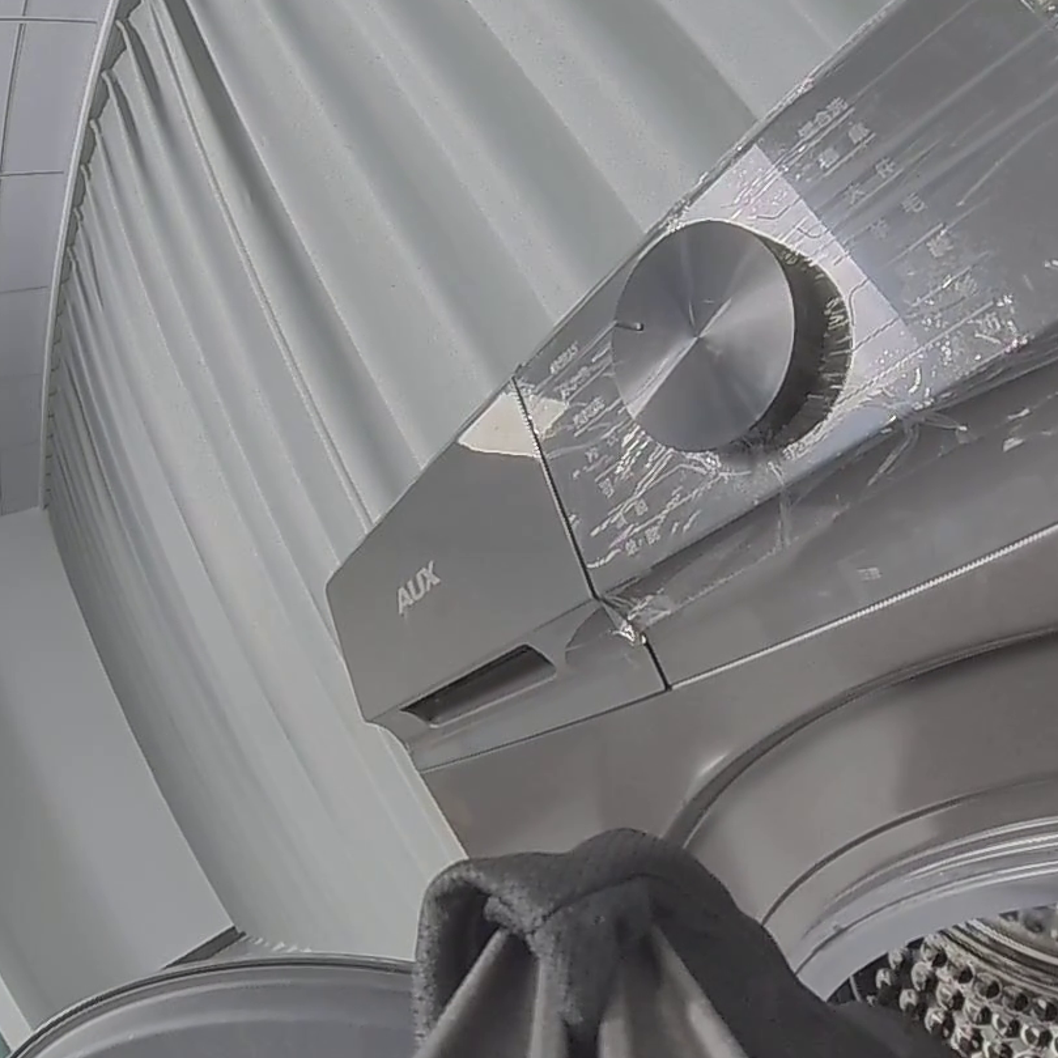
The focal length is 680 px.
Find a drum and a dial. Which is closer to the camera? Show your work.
Drum: pixel (980, 1022), depth ≈ 43.3 cm
Dial: pixel (710, 339), depth ≈ 16.7 cm
Compare the depths: 16.7 < 43.3
Answer: dial
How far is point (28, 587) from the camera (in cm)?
330.1
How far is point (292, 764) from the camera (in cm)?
181.6
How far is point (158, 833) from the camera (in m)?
3.163
